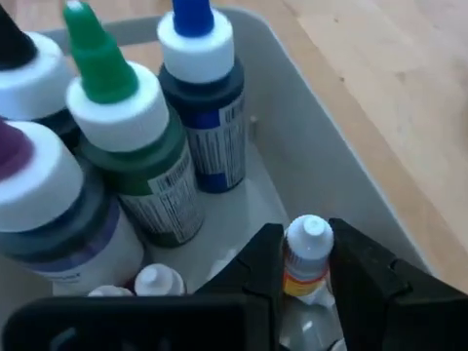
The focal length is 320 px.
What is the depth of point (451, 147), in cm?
22.2
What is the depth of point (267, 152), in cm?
18.9
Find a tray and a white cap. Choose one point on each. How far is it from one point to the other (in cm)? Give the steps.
Tray: at (308, 178), depth ≈ 14.9 cm
White cap: at (122, 126), depth ≈ 9.2 cm
Offset across the image ≈ 6.3 cm
Depth offset = 14.9 − 9.2 = 5.7 cm
Distance = √(offset across the image² + depth offset²) = √(6.3² + 5.7²) = 8.5 cm
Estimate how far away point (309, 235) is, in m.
0.089
